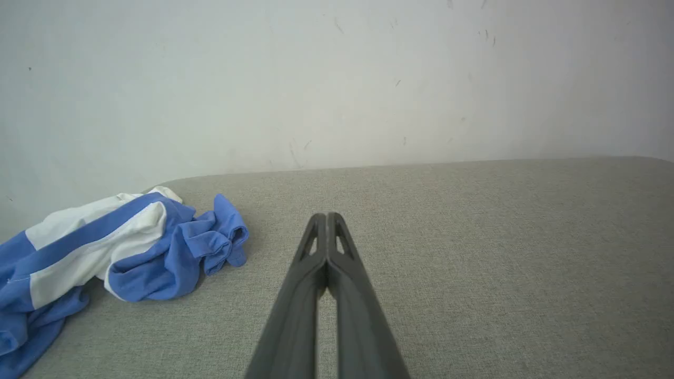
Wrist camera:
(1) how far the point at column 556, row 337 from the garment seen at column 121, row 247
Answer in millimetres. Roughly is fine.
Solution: 415mm
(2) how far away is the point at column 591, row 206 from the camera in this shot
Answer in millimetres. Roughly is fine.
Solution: 338mm
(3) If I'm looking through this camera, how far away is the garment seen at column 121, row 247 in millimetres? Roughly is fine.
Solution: 254mm
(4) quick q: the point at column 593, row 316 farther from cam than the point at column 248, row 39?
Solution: no
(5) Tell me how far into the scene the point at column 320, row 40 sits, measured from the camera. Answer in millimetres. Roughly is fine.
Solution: 479mm
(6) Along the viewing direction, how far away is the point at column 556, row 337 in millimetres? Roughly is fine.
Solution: 211mm
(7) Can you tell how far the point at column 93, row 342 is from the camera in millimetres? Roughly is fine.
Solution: 233mm
